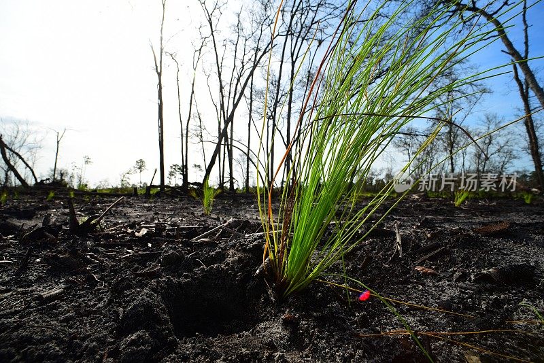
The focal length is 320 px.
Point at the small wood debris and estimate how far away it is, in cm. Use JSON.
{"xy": [492, 228], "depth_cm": 128.9}
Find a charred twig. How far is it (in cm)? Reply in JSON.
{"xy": [88, 221], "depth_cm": 125.2}
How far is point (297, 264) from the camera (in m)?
0.80
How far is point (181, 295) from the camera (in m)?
0.86
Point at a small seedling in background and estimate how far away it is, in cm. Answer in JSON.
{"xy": [208, 196], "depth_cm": 210.5}
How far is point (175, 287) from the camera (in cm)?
85.6
